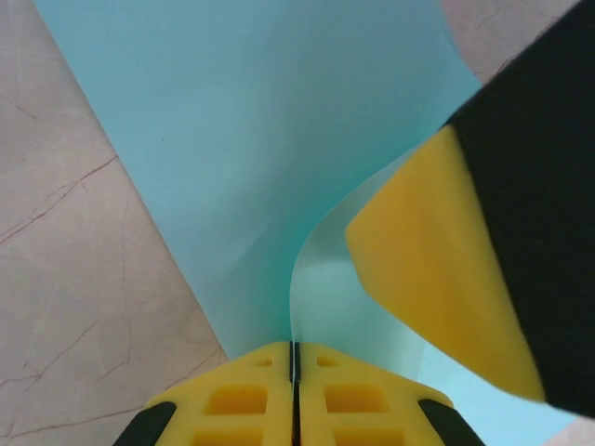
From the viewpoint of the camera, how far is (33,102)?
3.17 inches

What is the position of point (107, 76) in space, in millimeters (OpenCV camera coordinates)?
(-43, -34, 84)

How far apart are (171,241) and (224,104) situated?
1.41 inches

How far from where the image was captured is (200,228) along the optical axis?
0.292 ft

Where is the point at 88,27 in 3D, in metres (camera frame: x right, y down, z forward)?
(-0.046, -0.045, 0.082)

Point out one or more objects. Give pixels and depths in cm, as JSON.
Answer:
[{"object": "sheet", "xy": [242, 149], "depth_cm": 9.1}]

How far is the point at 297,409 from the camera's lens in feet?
0.212

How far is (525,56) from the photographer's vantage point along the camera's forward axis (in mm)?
36

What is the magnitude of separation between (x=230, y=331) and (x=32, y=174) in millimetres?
58

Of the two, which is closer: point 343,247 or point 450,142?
point 450,142

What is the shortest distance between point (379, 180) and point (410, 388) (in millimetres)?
53

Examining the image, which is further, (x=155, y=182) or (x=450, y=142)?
(x=155, y=182)

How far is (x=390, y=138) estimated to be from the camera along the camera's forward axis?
0.326 feet

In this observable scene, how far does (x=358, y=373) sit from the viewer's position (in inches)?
2.86

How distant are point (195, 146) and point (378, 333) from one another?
0.225 feet

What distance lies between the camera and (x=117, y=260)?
85 mm

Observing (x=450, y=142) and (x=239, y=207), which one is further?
(x=239, y=207)

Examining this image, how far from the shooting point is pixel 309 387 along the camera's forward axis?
67 millimetres
